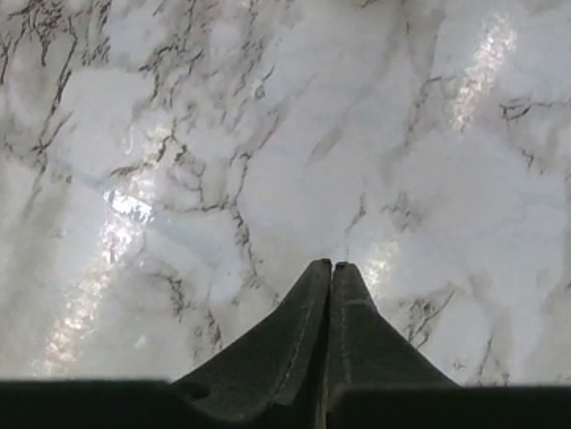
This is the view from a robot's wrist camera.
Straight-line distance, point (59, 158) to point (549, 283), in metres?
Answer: 0.202 m
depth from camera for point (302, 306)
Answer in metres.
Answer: 0.113 m
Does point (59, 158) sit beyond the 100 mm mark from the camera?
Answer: Yes
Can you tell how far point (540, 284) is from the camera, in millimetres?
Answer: 253 mm
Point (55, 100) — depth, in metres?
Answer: 0.232 m
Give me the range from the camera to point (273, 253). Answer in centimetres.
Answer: 24.5 cm
